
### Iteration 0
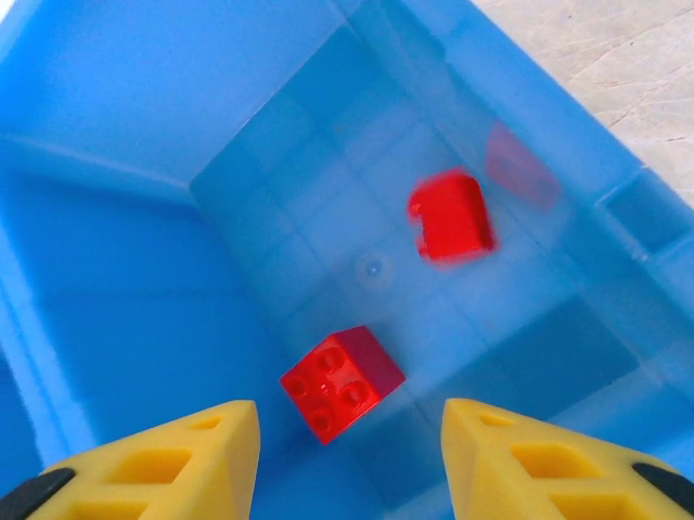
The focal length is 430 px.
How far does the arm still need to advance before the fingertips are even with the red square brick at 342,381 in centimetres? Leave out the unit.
6

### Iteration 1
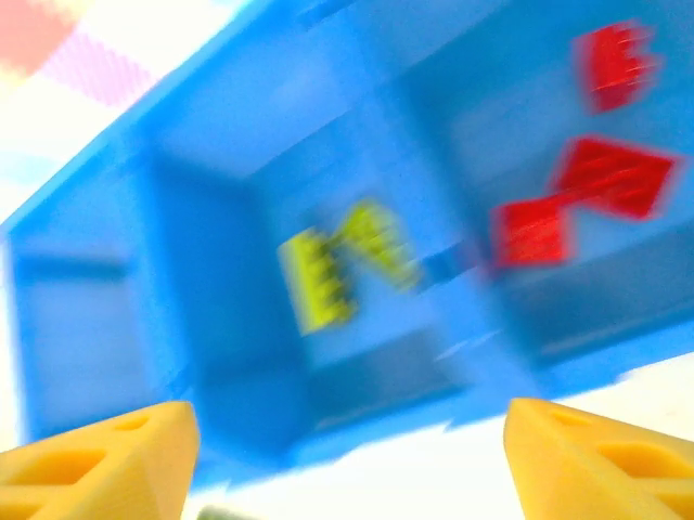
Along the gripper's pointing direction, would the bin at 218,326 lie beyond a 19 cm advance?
No.

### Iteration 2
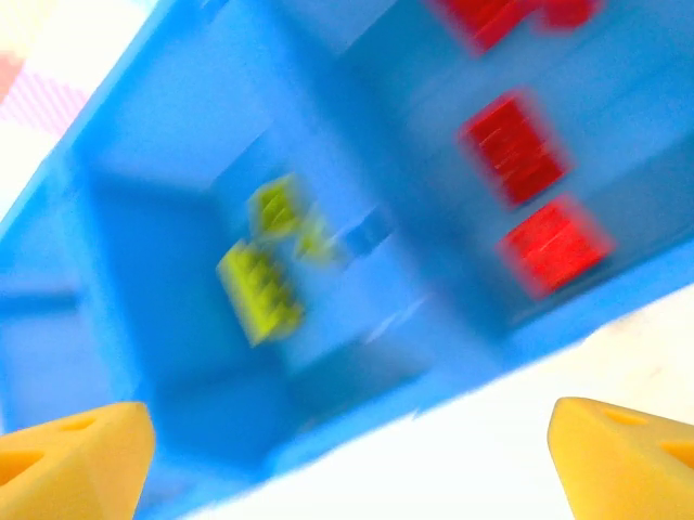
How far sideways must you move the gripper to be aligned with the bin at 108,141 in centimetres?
left: 15

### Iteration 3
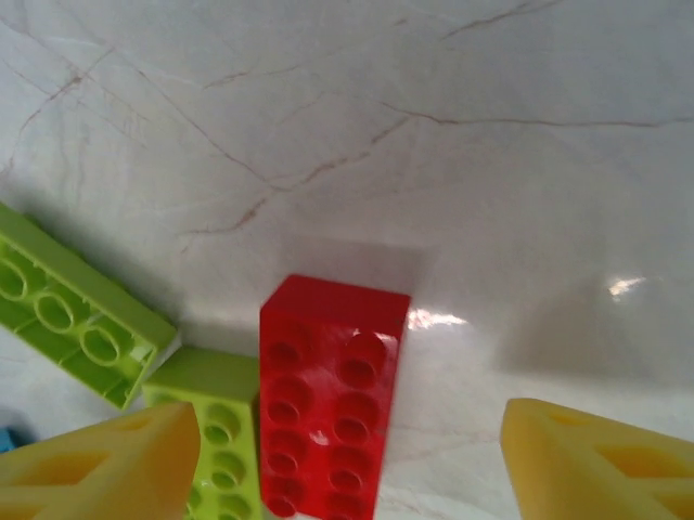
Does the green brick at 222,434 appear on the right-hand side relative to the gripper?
No.
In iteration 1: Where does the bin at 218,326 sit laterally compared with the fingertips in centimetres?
left: 8
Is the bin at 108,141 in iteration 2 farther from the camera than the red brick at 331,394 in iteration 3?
Yes.
